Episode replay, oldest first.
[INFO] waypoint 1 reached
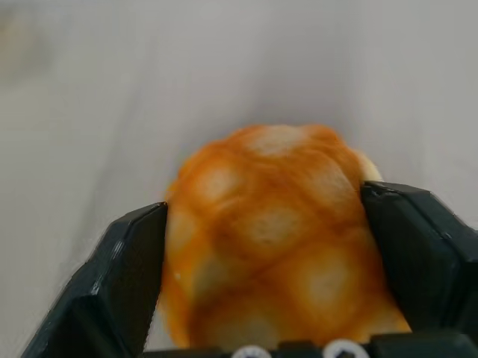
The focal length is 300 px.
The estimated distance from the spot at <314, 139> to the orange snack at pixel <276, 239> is 36 mm.
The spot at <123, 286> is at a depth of 67 mm.
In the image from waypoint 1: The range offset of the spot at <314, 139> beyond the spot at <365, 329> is 22 mm.
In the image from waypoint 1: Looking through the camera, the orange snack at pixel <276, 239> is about 77 mm away.
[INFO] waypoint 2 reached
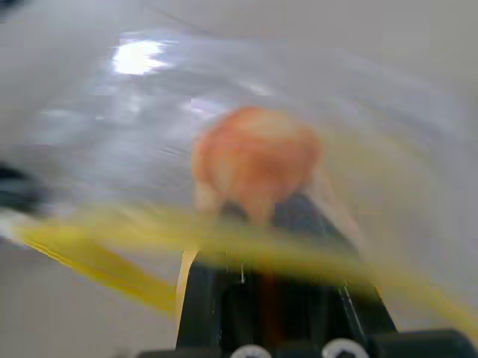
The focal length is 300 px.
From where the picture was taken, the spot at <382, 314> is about 59 mm away.
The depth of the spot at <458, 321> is 116 mm.
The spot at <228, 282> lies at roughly 67 mm from the camera.
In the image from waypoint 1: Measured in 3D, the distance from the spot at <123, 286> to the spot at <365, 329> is 60 mm.
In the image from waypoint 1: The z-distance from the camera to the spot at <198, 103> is 137 mm.
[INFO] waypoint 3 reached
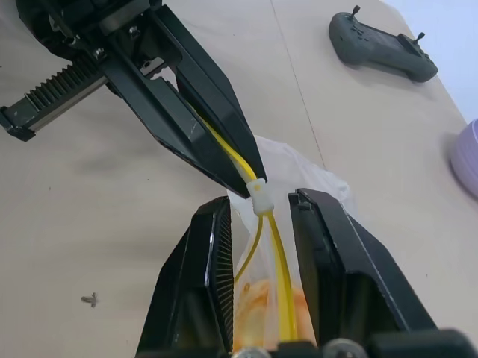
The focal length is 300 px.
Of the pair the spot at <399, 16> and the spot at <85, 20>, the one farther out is the spot at <399, 16>.
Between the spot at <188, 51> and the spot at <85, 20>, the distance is 39 mm.
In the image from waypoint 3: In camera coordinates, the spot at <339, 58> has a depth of 420 mm.
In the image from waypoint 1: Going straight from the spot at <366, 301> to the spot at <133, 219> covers 65 mm.
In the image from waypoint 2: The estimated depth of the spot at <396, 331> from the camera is 57 mm.
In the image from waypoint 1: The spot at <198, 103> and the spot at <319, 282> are 96 mm apart.
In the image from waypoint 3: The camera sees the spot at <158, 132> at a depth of 104 mm.
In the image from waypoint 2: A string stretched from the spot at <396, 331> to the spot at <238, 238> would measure 44 mm.
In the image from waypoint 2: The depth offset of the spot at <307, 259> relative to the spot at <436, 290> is -46 mm.
